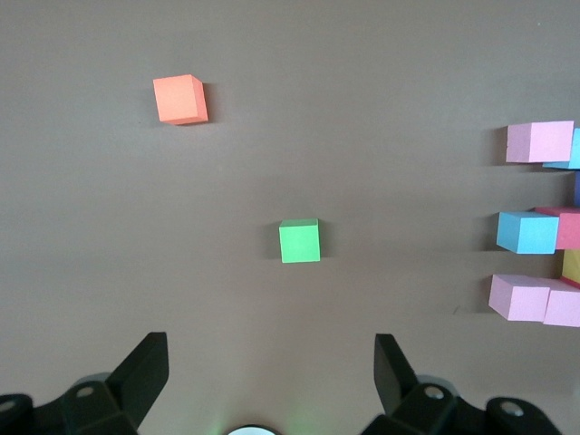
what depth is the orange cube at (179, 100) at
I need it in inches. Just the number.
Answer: 20.8
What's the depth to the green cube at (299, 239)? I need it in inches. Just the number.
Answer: 22.2
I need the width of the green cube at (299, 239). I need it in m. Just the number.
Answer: 0.064
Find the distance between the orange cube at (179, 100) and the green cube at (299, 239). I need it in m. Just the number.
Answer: 0.282
